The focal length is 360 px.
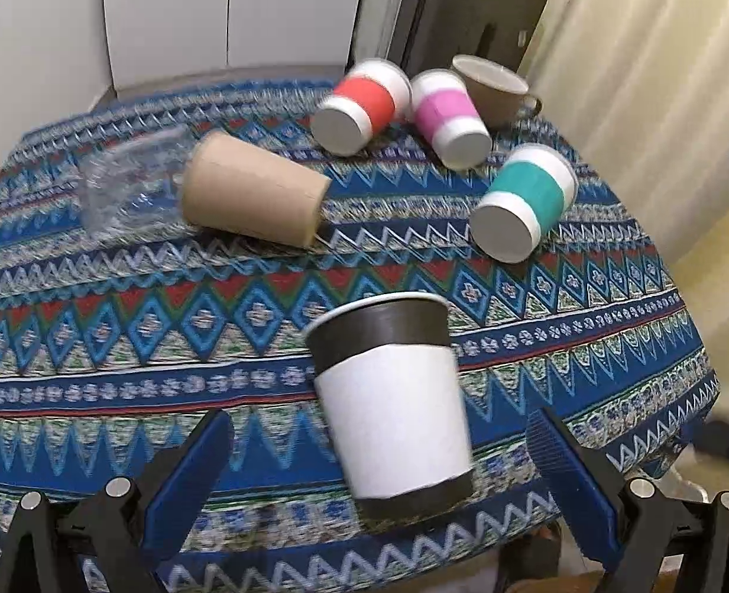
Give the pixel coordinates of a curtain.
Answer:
(706,121)

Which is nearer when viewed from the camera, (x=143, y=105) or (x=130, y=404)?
(x=130, y=404)

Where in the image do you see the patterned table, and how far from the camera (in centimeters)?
[86,376], 17.3 centimeters

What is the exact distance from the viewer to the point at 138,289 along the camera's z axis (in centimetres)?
21.2

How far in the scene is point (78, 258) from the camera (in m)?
0.215

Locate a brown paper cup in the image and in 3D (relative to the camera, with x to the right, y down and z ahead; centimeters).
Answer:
(254, 195), at (-6.6, -6.0, 20.7)

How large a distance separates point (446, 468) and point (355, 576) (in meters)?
0.077

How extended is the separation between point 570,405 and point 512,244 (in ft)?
0.404

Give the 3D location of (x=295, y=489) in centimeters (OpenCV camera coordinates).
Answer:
(-3.6, 9.7, 16.4)

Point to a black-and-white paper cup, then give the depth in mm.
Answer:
(390,399), 143 mm

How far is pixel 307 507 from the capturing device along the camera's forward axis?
0.159 meters

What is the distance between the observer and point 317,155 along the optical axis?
316mm

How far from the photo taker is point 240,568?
134mm

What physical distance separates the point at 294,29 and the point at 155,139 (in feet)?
4.330

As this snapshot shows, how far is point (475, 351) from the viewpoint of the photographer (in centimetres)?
22.6

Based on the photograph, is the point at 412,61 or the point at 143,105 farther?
the point at 412,61

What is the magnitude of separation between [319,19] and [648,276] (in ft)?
4.610

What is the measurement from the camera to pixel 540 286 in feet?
0.881

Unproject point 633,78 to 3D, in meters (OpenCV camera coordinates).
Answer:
(0.658, -0.555, 0.601)

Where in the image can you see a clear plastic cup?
(130,189)

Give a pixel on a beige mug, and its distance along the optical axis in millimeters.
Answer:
(493, 89), 343 millimeters

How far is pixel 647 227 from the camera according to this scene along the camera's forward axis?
0.672 meters
